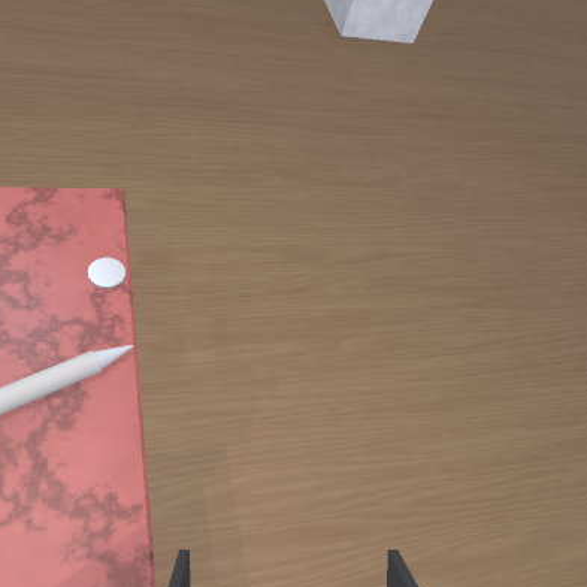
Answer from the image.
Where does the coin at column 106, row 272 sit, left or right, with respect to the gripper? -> Hmm, left.
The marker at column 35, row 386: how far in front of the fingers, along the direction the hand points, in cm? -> Approx. 10 cm.
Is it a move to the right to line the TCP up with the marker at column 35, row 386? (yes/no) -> No
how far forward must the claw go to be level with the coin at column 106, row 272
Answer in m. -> Estimated 0.16 m.
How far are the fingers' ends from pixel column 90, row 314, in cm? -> My estimate: 20 cm.
